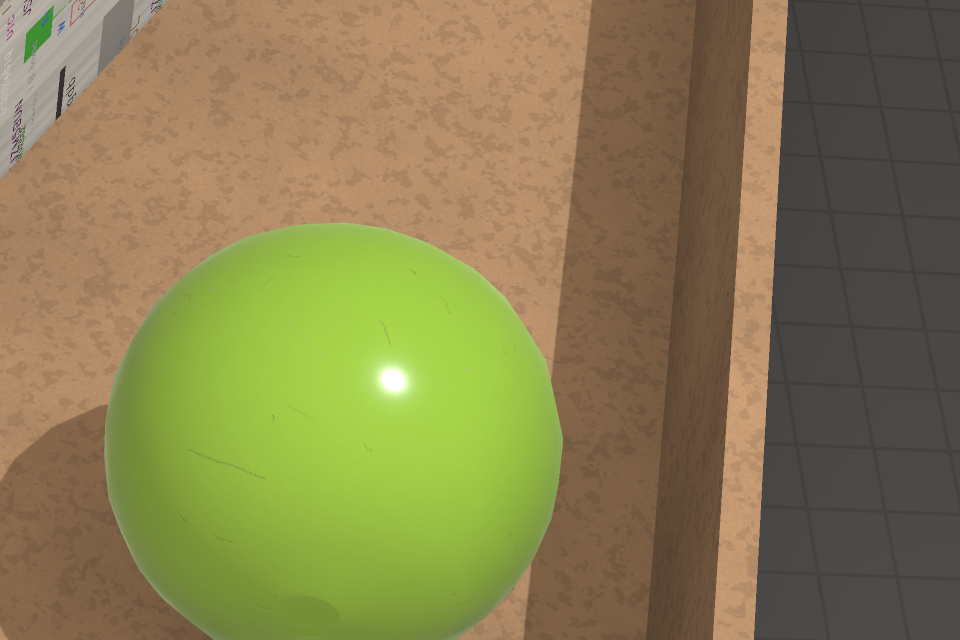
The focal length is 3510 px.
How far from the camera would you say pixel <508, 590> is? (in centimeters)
61.5

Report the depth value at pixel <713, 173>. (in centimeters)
67.8

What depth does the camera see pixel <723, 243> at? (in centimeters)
64.3

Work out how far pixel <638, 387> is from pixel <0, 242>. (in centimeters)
12.9

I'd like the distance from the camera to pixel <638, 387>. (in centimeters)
69.2

